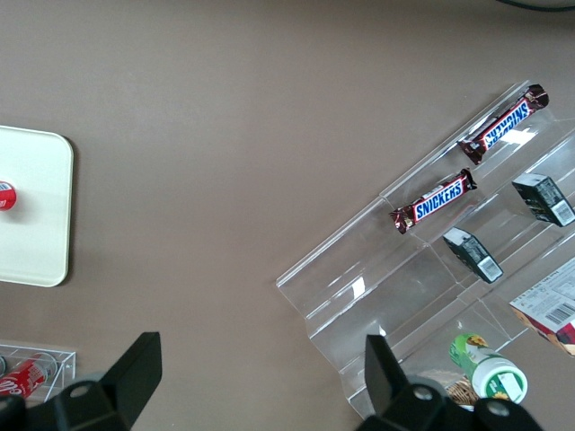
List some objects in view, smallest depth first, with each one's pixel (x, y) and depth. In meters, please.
small black box: [466, 247], 0.466 m
snickers candy bar: [403, 218], 0.531 m
clear plastic organizer: [367, 277], 0.598 m

